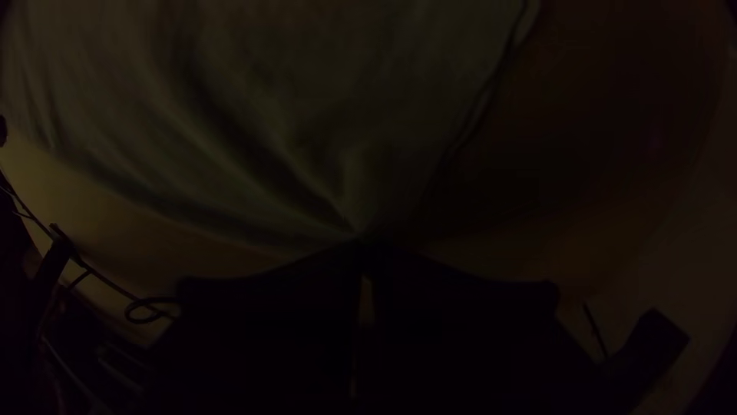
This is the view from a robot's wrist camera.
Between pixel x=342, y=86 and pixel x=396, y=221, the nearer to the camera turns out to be pixel x=342, y=86.
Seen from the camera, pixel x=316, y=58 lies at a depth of 0.070m.
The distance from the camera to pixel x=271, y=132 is 0.069m.
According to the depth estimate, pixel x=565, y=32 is 0.063m from the camera.
